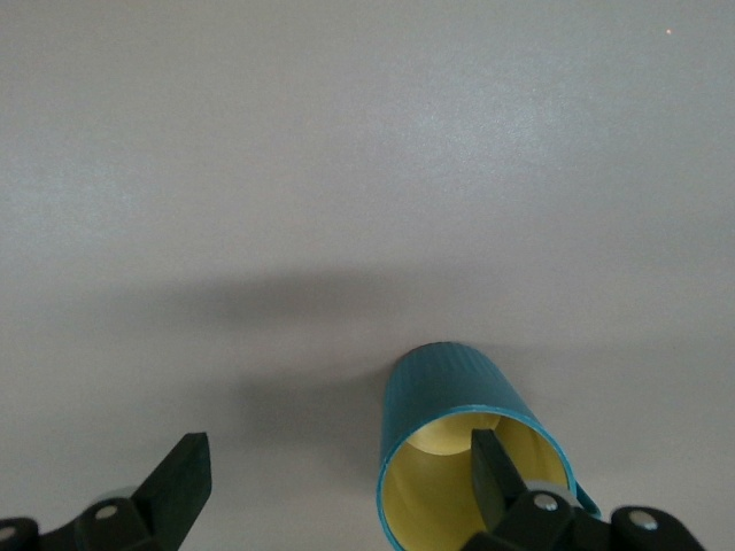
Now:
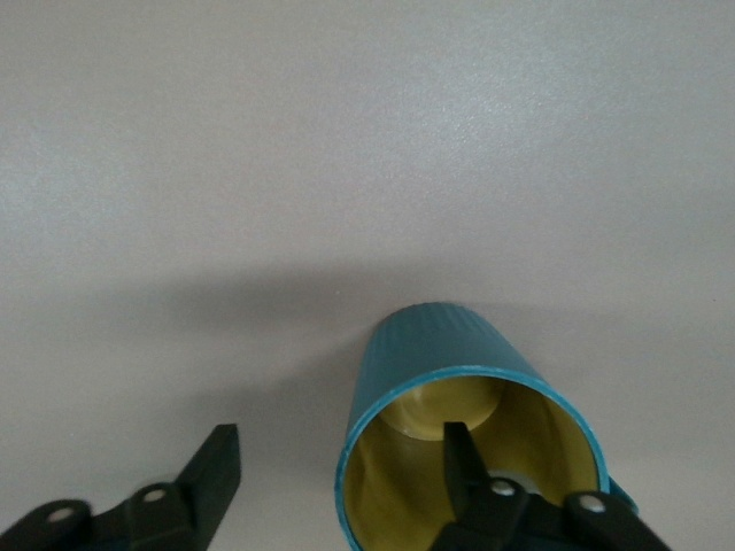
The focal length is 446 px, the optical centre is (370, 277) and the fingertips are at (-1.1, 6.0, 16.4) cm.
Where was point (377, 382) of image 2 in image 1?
[403, 416]
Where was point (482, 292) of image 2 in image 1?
[487, 331]
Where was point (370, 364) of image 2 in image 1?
[397, 399]
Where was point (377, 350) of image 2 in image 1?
[402, 388]
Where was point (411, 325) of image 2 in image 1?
[430, 365]
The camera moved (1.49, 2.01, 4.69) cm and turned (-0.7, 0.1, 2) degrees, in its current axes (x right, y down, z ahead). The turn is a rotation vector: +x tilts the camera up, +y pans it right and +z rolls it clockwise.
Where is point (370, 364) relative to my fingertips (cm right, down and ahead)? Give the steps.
Match in image 1: (397, 399)
Lens distortion: small
Corrected for the turn = (397, 399) rotated by (0.7, -0.1, -2) degrees = (400, 392)
Shift in x = 400 - 370 = 30 px
Pixels from centre = 400 - 370 = 30 px
Depth = (focal length * move right - pixels from centre * move ahead) / shift = (446 * 1.49 - 30 * 4.69) / 30 = (664.54 - 140.7) / 30 = 523.84 / 30 = 17.5 cm
Right of the camera = (x - centre x) * depth / focal length = (370 - 370) * 17.5 / 446 = 0.0 cm
Down from the camera = (y - centre y) * depth / focal length = (364 - 277) * 17.5 / 446 = 3.4 cm
Offset = (right, down, depth) - fingertips = (0.0, 3.4, 17.5) - (-1.1, 6.0, 16.4) = (1.1, -2.6, 1.1) cm
Between the fingers? no
